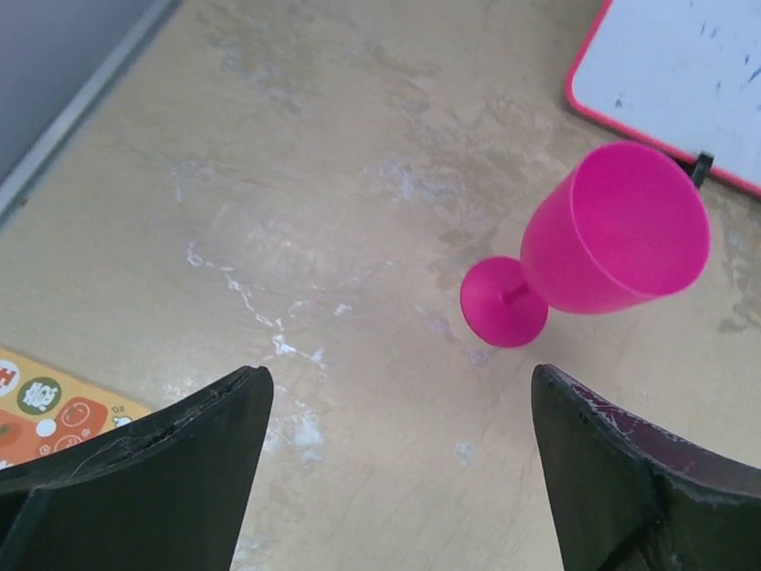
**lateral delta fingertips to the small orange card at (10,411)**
0.231 meters to the left or so.

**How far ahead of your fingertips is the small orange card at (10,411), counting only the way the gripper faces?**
The small orange card at (10,411): 0.063 meters.

